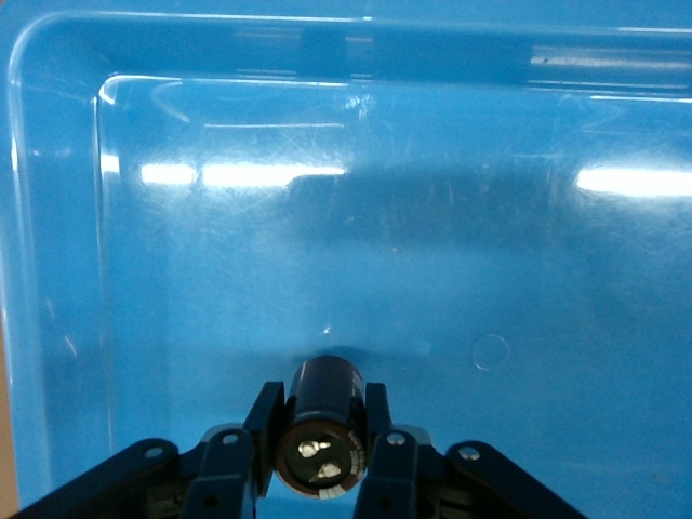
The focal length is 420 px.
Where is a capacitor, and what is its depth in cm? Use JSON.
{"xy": [320, 453], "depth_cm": 12.8}
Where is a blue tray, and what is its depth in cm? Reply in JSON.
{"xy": [434, 191], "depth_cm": 17.2}
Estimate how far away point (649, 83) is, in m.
0.16
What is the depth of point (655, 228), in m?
0.17
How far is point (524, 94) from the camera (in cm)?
16.4
